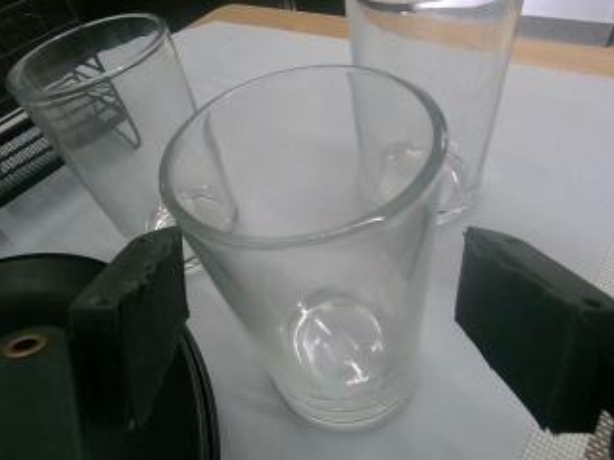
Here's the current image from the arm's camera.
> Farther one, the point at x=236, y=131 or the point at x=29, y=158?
the point at x=29, y=158
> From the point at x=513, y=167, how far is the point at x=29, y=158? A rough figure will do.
29cm
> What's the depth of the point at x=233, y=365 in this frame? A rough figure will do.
Looks like 17cm.
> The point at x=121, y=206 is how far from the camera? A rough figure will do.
17cm or so.
